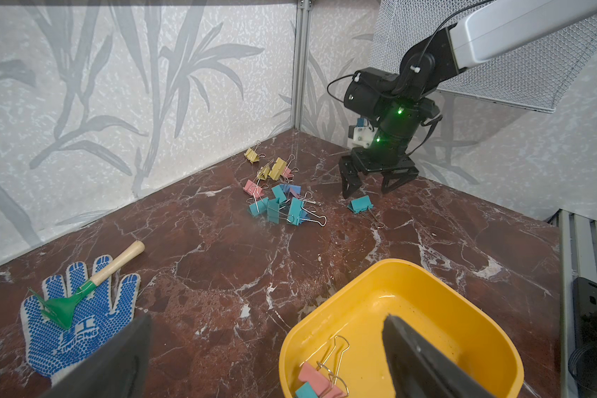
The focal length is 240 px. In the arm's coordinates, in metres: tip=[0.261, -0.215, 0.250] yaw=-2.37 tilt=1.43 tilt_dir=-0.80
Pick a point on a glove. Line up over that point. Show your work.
Glove: pixel (58, 348)
Where the gripper would land: below the picture
Gap right in the picture ≈ -0.271 m
Gap up in the picture ≈ 0.095 m
Picture right, in the arm's axes = (cos(yaw), sin(yaw)) = (cos(-2.37), sin(-2.37)) = (-0.717, -0.697)
Picture up, in the arm's axes = (-sin(yaw), cos(yaw)) = (0.697, -0.717)
Move = gap right * picture right + gap up * picture up = -0.271 * (-0.717, -0.697) + 0.095 * (0.697, -0.717) = (0.261, 0.121) m
New position = tip + move = (0.261, -0.215) + (0.261, 0.121) = (0.522, -0.094) m
Length of the move = sqrt(0.261^2 + 0.121^2) = 0.288 m
Already lined up (within 0.02 m)? 0.288 >= 0.02, so no
